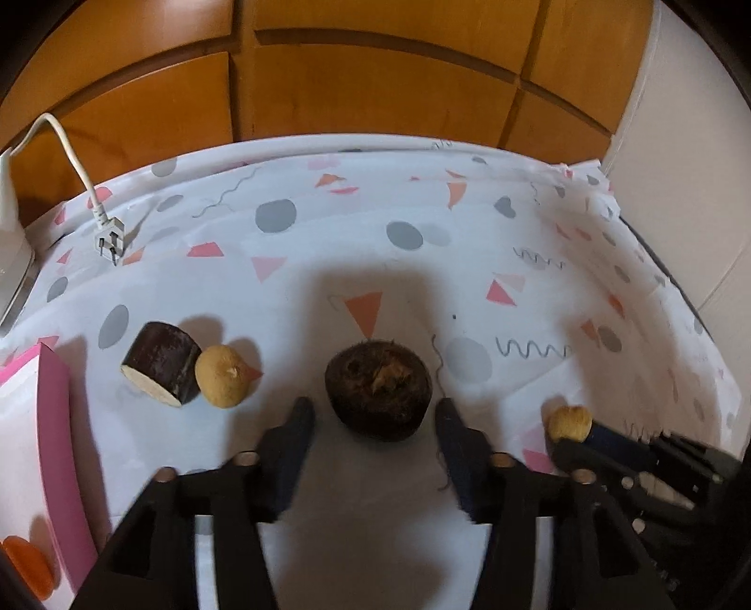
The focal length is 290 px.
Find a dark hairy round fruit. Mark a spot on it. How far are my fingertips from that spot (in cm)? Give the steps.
Where the fingertips would meet: pixel (372, 401), depth: about 13.1 cm
Dark hairy round fruit: pixel (379, 386), depth: about 11.5 cm
Forward = object depth - fingertip depth = 11.5 - 13.1 = -1.6 cm
Right of the fingertips: about 0.3 cm
Down from the fingertips: about -1.1 cm
Total distance = sqrt(forward^2 + right^2 + down^2) = sqrt((-1.6)^2 + 0.3^2 + (-1.1)^2) = 2.0 cm
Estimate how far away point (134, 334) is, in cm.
12.6
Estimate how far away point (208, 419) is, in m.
0.12
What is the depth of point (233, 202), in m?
0.21
